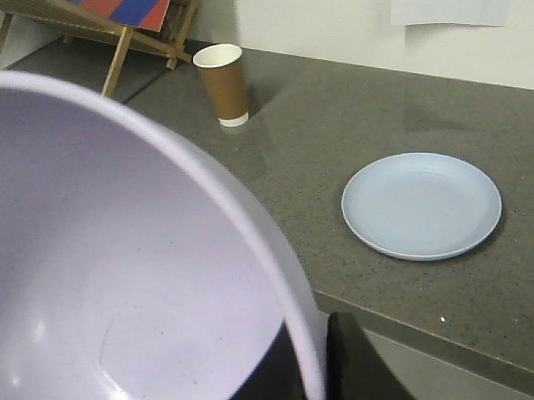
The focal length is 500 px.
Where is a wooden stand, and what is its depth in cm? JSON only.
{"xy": [85, 22], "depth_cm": 99.7}
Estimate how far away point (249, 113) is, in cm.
99.0
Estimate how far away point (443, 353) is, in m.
0.593
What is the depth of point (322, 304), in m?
0.650
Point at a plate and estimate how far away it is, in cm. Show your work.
Position in the image: (420, 206)
Edge pixels: (342, 207), (501, 207)
Apparent span = 501 - 342 = 159 px
Real span ≈ 21.6 cm
Distance from the camera = focal length · real span / apparent span = 500 · 21.6 / 159 = 67.9 cm
